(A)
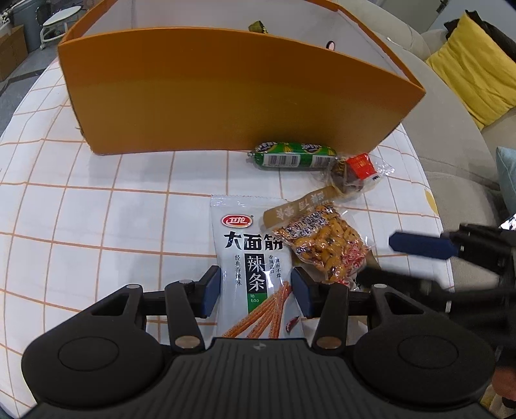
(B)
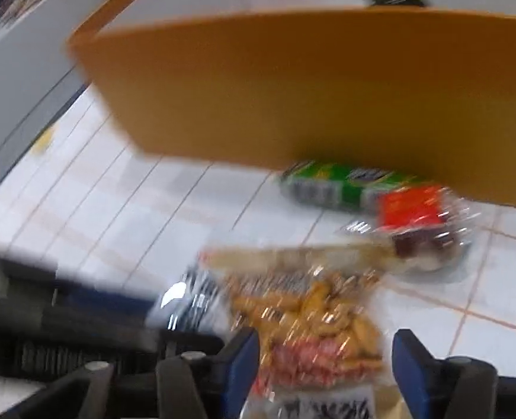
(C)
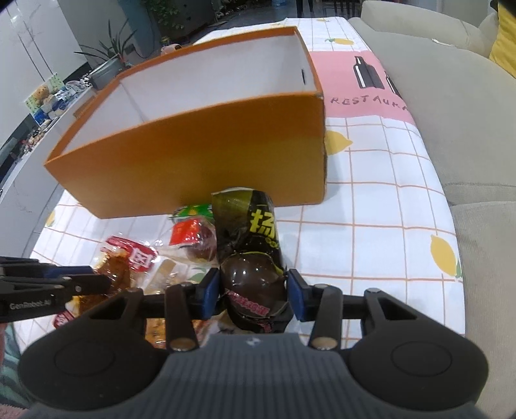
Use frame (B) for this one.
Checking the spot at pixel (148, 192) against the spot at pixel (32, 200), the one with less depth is the spot at pixel (148, 192).
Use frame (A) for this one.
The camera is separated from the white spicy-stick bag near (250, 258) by 158 mm.
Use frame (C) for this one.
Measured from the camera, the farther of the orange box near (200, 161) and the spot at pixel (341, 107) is the spot at pixel (341, 107).
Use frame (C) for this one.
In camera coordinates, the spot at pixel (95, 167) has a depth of 197 mm.
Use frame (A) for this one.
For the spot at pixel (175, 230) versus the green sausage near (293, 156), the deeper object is the green sausage near (293, 156).
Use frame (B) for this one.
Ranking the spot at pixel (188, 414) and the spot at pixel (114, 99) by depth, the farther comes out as the spot at pixel (114, 99).
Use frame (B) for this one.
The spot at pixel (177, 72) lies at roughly 248 mm from the camera.
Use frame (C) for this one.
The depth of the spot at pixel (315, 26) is 602 mm.
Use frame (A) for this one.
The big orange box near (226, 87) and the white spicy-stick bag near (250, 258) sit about 117 mm from each other.
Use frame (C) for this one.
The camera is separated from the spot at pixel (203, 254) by 189 mm.
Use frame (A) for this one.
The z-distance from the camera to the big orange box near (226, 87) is 146 mm.
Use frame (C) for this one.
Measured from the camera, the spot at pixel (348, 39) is 482 mm away.
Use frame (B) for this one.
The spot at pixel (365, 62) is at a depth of 188 mm.
